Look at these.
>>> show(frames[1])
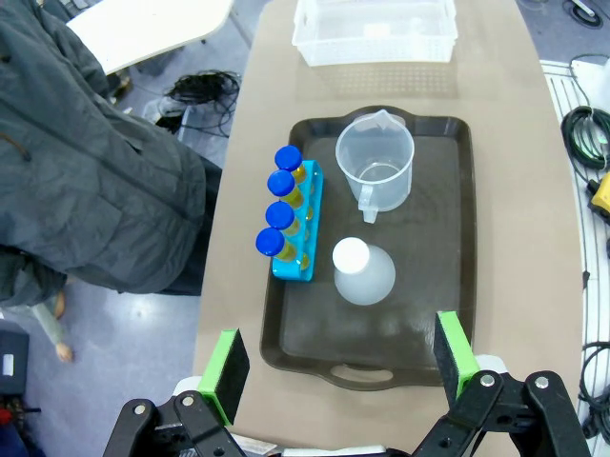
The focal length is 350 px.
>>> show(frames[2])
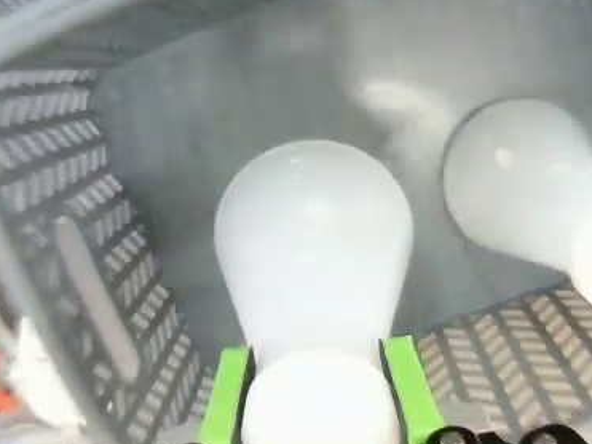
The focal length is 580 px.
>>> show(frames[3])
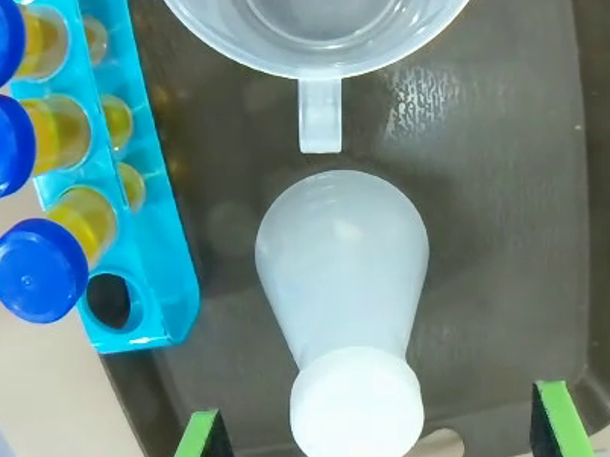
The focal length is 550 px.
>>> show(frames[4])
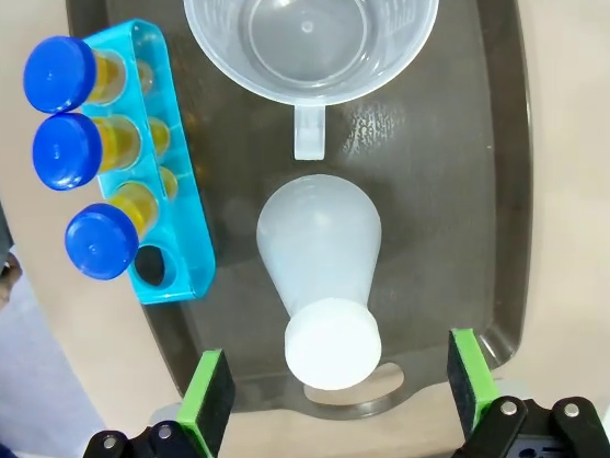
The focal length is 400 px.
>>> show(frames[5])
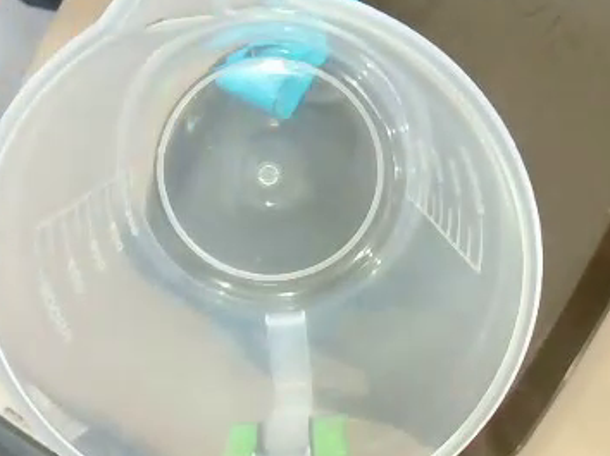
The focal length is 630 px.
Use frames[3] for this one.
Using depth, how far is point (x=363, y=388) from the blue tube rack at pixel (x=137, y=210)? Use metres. around 0.129 metres
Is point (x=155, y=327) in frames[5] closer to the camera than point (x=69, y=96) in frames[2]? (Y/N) Y
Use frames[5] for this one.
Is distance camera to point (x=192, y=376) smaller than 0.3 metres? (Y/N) Y
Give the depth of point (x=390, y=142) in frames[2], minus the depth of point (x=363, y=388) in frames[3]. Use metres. 0.160 metres
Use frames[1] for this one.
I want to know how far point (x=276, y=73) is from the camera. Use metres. around 0.636 metres
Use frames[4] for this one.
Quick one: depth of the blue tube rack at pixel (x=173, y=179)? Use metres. around 0.226 metres
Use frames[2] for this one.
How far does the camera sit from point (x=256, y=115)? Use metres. around 0.302 metres
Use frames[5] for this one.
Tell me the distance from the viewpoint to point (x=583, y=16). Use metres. around 0.373 metres
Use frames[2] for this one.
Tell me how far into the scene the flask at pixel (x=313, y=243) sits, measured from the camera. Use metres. around 0.181 metres
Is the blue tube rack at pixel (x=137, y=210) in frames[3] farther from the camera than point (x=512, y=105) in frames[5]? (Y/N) N
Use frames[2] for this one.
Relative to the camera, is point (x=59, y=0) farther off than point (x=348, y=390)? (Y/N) Y
